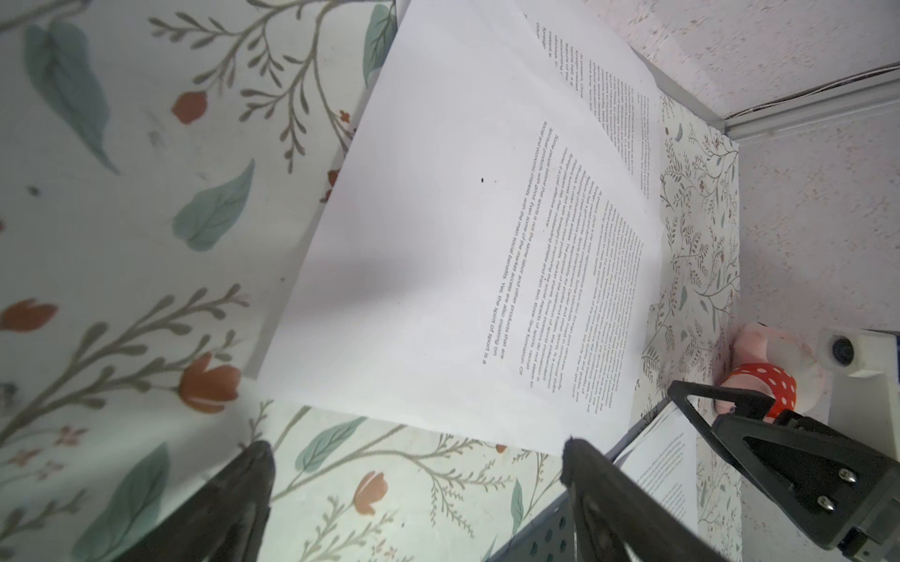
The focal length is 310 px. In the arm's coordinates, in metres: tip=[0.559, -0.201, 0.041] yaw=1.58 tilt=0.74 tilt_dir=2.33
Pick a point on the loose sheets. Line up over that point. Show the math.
Loose sheets: pixel (438, 244)
Going straight down, the gripper lands at: (366, 415)
Gap right in the picture ~ 0.036 m
Gap up in the picture ~ 0.067 m
Picture right, in the arm's axes = (cos(yaw), sin(yaw)) = (cos(1.58), sin(1.58)) = (-0.009, 1.000)
Picture up, in the arm's axes = (-sin(yaw), cos(yaw)) = (-1.000, -0.009)
Move = gap right * picture right + gap up * picture up = 0.036 * (-0.009, 1.000) + 0.067 * (-1.000, -0.009) = (-0.067, 0.035) m
Goal = tip + move = (0.559, -0.201) + (-0.067, 0.035) = (0.492, -0.166) m
Distance to move = sqrt((-0.067)**2 + 0.035**2) = 0.076 m
Lined up before moving (within 0.02 m)? 0.076 >= 0.02, so no
